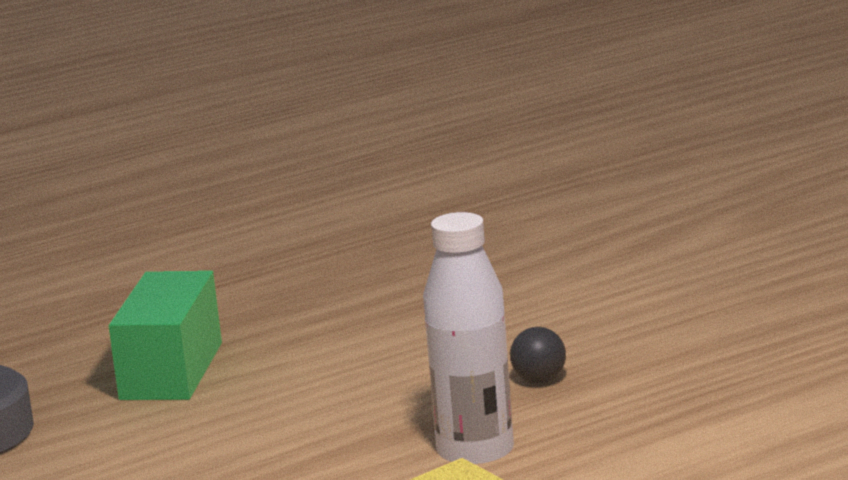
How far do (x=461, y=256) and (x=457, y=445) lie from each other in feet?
0.387

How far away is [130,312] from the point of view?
4.793ft

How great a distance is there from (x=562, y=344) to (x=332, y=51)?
78.9 cm

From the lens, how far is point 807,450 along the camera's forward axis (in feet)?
4.346

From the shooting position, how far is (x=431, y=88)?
6.649ft

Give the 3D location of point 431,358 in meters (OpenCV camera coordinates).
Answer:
(0.004, 0.070, 1.332)

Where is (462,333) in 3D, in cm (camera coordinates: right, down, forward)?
(2.2, 5.4, 131.1)

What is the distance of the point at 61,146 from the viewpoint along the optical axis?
1.958 metres

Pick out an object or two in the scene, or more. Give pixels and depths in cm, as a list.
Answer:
- bottle (467, 345): 131.4 cm

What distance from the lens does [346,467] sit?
1.352 m

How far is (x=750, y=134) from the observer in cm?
184.4

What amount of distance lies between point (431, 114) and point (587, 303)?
0.448m

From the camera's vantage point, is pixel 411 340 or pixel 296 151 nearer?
pixel 411 340

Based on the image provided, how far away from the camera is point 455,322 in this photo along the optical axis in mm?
1309

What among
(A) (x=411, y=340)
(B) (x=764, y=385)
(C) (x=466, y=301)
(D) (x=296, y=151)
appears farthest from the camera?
(D) (x=296, y=151)

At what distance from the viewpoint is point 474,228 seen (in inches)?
51.19

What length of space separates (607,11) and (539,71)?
192 mm

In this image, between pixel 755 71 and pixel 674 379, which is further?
pixel 755 71
